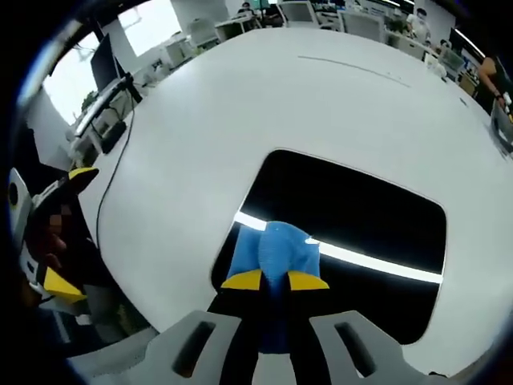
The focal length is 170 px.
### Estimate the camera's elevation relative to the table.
146 mm.

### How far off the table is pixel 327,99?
0 mm.

